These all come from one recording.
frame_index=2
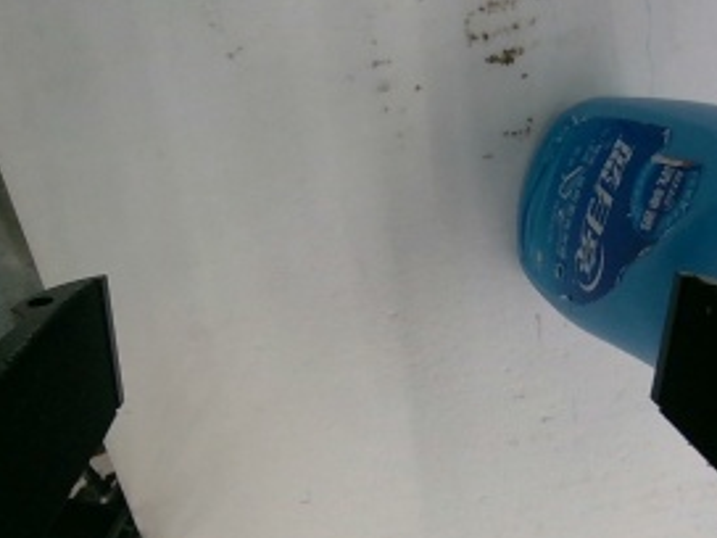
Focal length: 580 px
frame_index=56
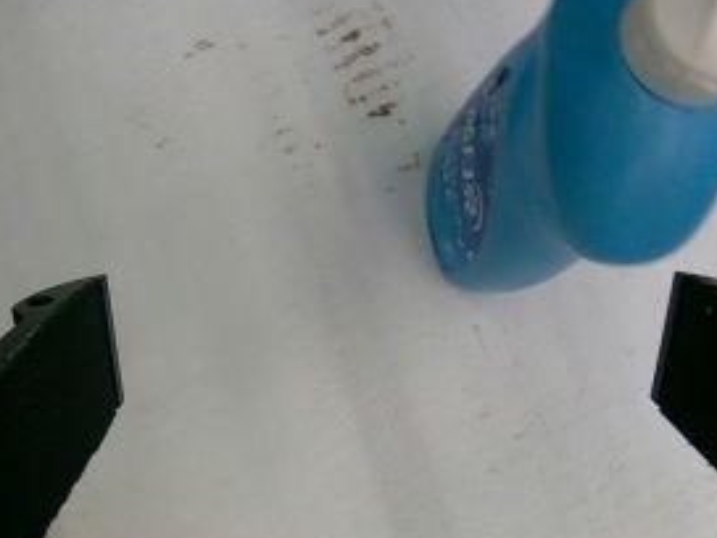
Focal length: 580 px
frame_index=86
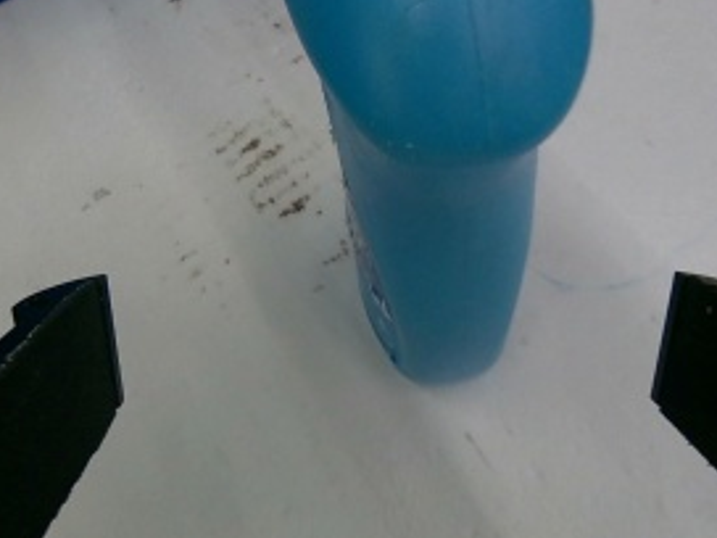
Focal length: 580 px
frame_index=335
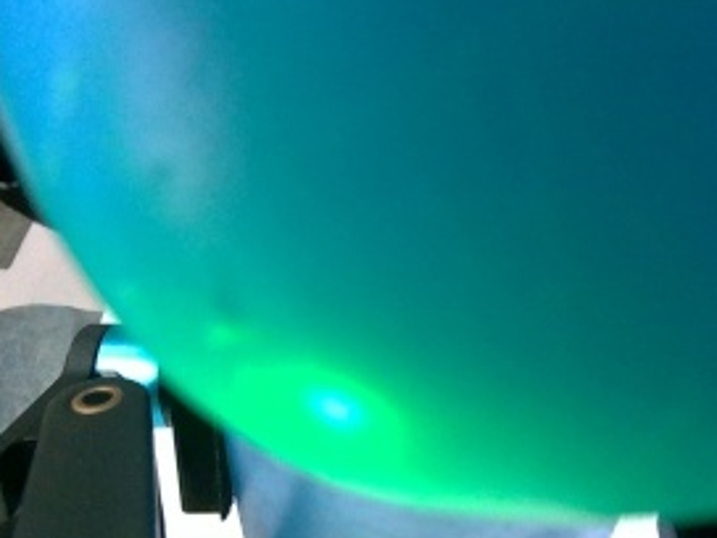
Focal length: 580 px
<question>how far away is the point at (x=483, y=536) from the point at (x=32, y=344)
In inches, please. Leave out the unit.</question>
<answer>13.4</answer>
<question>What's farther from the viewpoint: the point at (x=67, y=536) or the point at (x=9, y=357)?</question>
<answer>point at (x=9, y=357)</answer>
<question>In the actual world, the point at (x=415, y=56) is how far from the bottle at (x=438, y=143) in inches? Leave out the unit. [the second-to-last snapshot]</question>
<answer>0.5</answer>
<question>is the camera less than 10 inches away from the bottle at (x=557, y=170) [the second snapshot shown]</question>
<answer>Yes</answer>
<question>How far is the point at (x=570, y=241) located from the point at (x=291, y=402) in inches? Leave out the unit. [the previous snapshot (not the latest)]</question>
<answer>5.2</answer>
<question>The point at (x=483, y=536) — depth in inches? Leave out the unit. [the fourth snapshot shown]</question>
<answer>2.9</answer>
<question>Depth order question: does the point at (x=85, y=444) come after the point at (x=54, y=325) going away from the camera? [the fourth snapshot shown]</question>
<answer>No</answer>
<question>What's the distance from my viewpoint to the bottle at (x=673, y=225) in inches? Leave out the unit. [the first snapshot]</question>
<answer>6.5</answer>
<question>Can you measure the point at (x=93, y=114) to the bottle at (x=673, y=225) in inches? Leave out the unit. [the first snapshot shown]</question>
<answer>9.3</answer>
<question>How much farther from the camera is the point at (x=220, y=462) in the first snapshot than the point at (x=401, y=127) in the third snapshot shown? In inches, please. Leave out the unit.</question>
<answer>8.7</answer>
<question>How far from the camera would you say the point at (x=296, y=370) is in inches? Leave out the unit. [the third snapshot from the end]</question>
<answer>11.5</answer>
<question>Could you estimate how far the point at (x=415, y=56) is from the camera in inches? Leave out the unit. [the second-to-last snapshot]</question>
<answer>3.4</answer>
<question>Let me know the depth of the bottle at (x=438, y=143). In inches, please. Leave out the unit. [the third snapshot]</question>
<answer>3.6</answer>
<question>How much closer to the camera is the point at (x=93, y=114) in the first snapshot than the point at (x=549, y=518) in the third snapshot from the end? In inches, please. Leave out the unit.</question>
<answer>1.6</answer>
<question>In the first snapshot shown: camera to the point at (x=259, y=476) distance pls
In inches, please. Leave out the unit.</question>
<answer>12.3</answer>
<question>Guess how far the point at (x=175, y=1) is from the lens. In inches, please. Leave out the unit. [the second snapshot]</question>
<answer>12.1</answer>
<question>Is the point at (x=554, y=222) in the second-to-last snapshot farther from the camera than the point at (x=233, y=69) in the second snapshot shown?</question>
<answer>No</answer>
